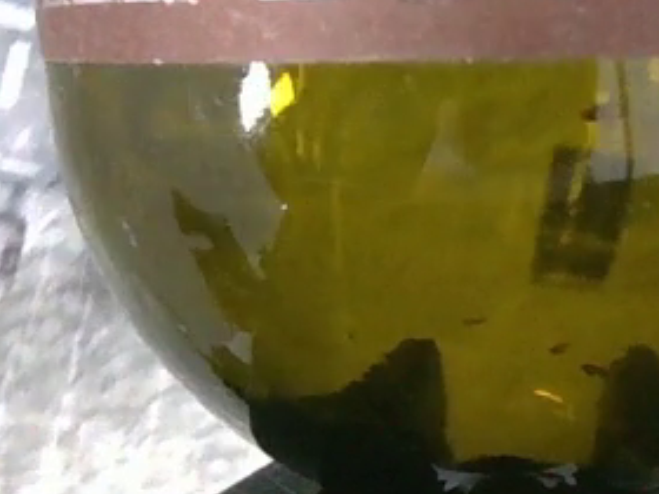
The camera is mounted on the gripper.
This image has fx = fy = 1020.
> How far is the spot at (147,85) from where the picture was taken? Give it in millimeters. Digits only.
86
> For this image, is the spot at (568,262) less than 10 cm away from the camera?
Yes.
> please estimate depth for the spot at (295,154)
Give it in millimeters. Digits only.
80
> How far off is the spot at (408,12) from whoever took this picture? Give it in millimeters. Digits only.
74
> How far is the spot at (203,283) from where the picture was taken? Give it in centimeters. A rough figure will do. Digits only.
9
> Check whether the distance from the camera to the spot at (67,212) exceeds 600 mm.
No.
